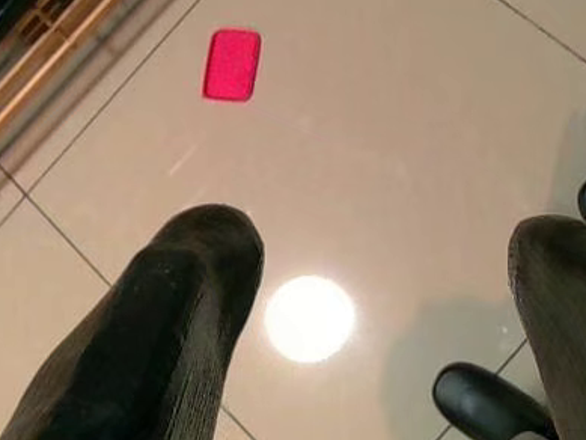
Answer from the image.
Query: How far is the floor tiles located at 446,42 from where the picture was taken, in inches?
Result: 28.0 in
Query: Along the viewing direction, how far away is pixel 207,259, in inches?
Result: 3.1 in
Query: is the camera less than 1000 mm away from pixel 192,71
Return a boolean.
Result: true
